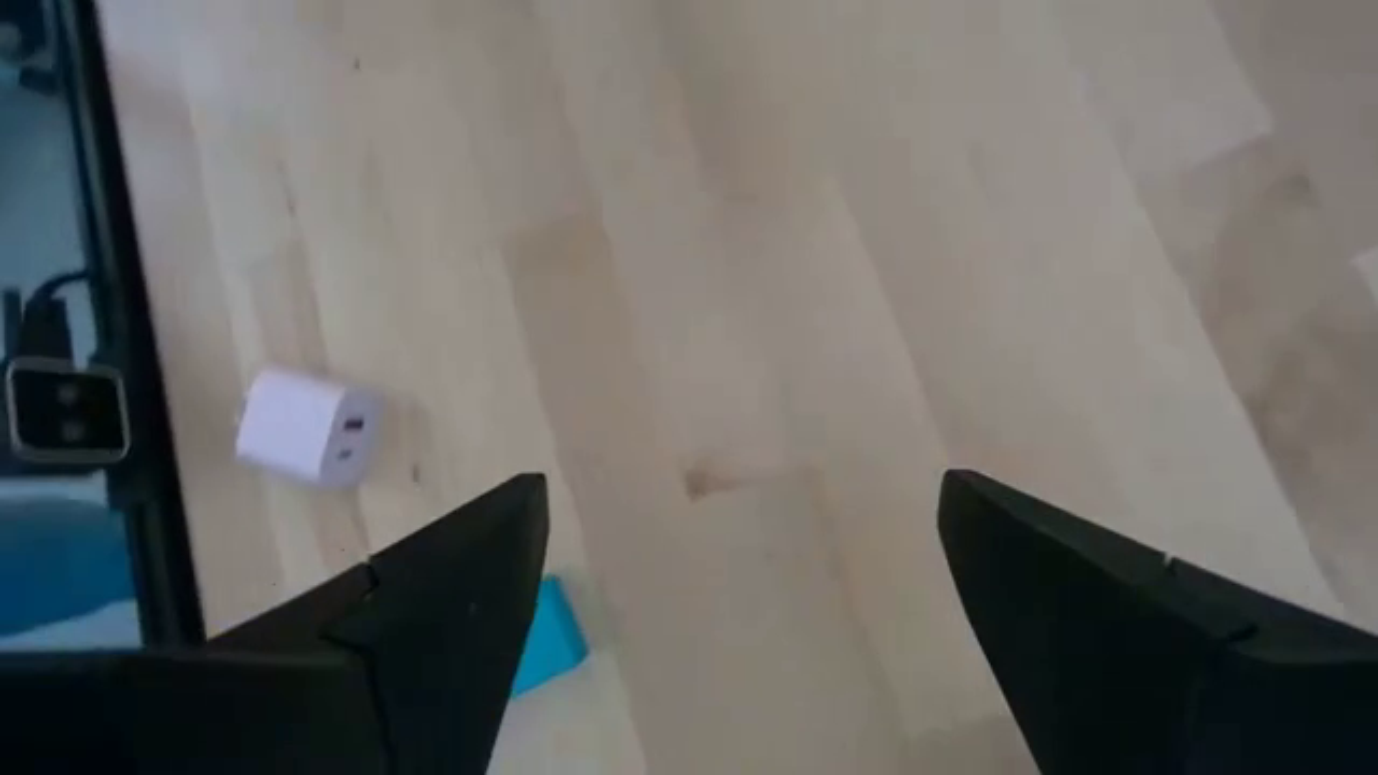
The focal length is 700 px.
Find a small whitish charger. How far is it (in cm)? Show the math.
Location: (308, 427)
Opposite edges: (295, 477), (321, 379)
Span in pixels = √((321 − 295)² + (477 − 379)²) = 101 px
Actual span ≈ 4.1 cm
Depth = focal length × actual span ÷ span in pixels = 700 × 4.1 ÷ 101 = 28.4 cm
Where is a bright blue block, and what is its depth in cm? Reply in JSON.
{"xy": [556, 649], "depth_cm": 25.9}
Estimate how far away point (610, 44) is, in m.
0.300
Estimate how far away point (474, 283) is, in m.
0.302
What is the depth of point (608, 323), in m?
0.285
